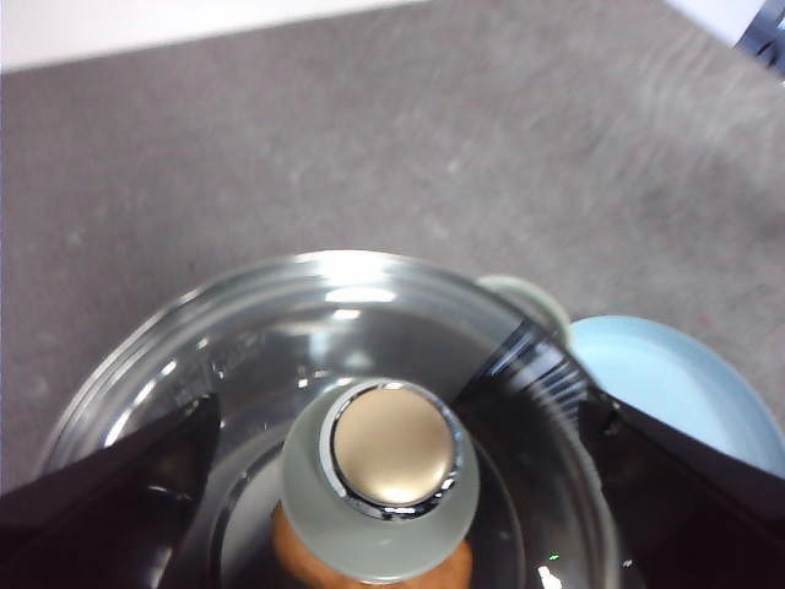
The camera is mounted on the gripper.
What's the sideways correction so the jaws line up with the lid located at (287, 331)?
Maybe 5.7 centimetres left.
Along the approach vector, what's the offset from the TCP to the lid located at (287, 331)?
14.0 centimetres or so.
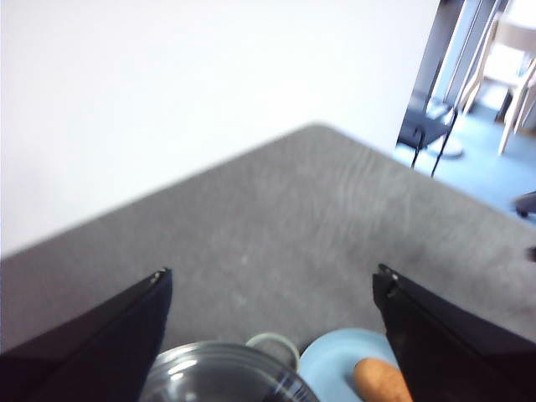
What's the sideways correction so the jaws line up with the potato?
Maybe 13.6 centimetres right.
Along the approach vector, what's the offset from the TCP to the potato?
26.2 centimetres or so.
